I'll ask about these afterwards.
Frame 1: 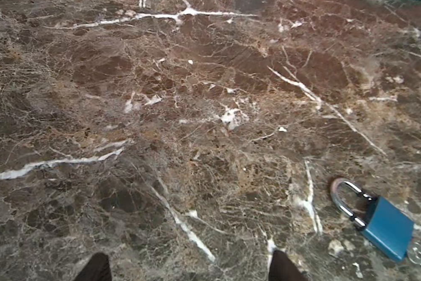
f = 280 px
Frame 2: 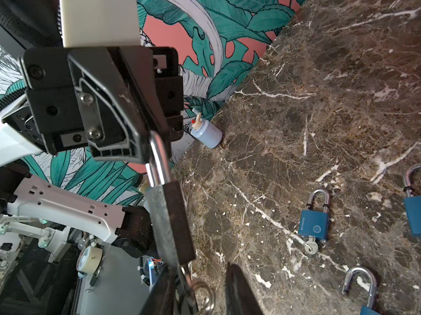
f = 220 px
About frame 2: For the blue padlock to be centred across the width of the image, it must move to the left.
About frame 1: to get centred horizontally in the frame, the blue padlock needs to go left.
